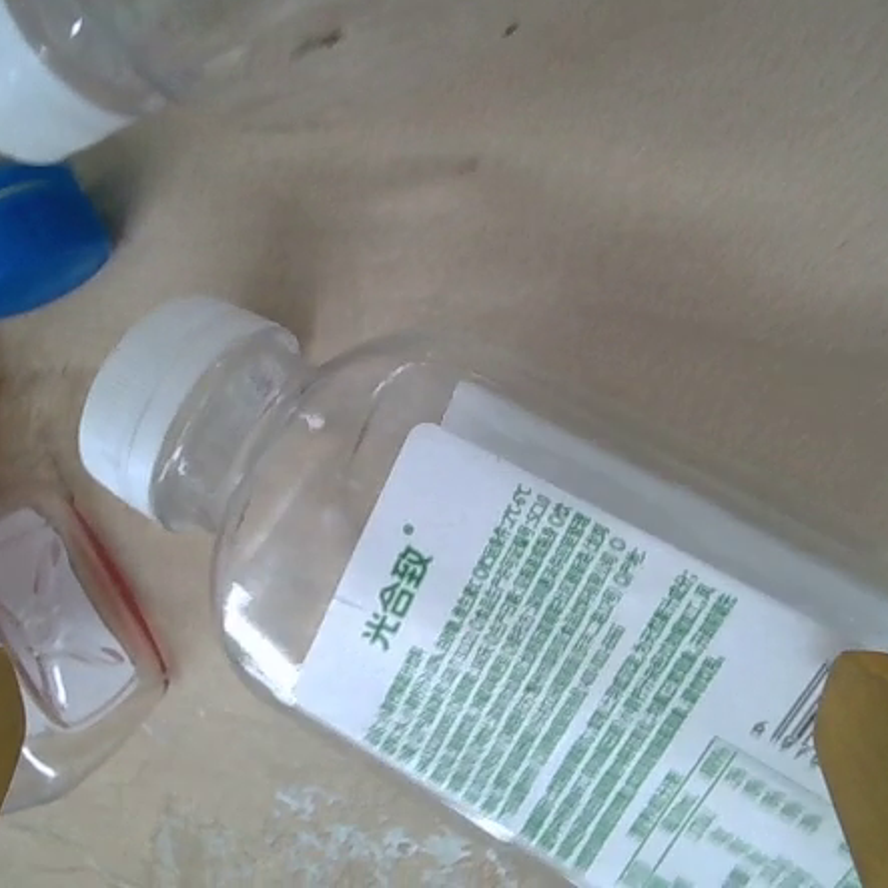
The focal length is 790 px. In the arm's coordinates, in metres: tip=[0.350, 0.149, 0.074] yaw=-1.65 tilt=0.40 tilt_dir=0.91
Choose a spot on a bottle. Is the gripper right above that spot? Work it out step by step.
Bottle: at (478, 582)
Where the gripper would land: (465, 607)
Error right in the picture ≈ 0.001 m
Error up in the picture ≈ 0.004 m
Picture right, in the arm's axes = (cos(yaw), sin(yaw)) = (cos(-1.65), sin(-1.65)) = (-0.079, -0.997)
Picture up, in the arm's axes = (-sin(yaw), cos(yaw)) = (0.997, -0.079)
Move = error right · picture right + error up · picture up = 0.001 · (-0.079, -0.997) + 0.004 · (0.997, -0.079) = (0.004, -0.001) m
Target = tip + move = (0.350, 0.149) + (0.004, -0.001) = (0.354, 0.148) m
Length of the move = √(0.004² + (-0.001)²) = 0.004 m
Lined up (within 0.02 m)? 0.004 < 0.02, so yes
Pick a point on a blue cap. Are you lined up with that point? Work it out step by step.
Blue cap: at (13, 235)
Where the gripper would land: (465, 607)
Error right in the picture ≈ -0.090 m
Error up in the picture ≈ 0.050 m
Picture right, in the arm's axes = (cos(yaw), sin(yaw)) = (cos(-1.65), sin(-1.65)) = (-0.079, -0.997)
Picture up, in the arm's axes = (-sin(yaw), cos(yaw)) = (0.997, -0.079)
Move = error right · picture right + error up · picture up = -0.090 · (-0.079, -0.997) + 0.050 · (0.997, -0.079) = (0.057, 0.086) m
Target = tip + move = (0.350, 0.149) + (0.057, 0.086) = (0.407, 0.235) m
Length of the move = √(0.057² + 0.086²) = 0.103 m
Lined up (within 0.02 m)? 0.103 ≥ 0.02, so no
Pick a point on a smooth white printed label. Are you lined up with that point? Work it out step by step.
Smooth white printed label: at (610, 702)
Where the gripper would land: (465, 607)
Error right in the picture ≈ 0.020 m
Error up in the picture ≈ -0.011 m
Picture right, in the arm's axes = (cos(yaw), sin(yaw)) = (cos(-1.65), sin(-1.65)) = (-0.079, -0.997)
Picture up, in the arm's axes = (-sin(yaw), cos(yaw)) = (0.997, -0.079)
Move = error right · picture right + error up · picture up = 0.020 · (-0.079, -0.997) + (-0.011) · (0.997, -0.079) = (-0.013, -0.019) m
Target = tip + move = (0.350, 0.149) + (-0.013, -0.019) = (0.337, 0.130) m
Length of the move = √((-0.013)² + (-0.019)²) = 0.023 m
Lined up (within 0.02 m)? 0.023 ≥ 0.02, so no
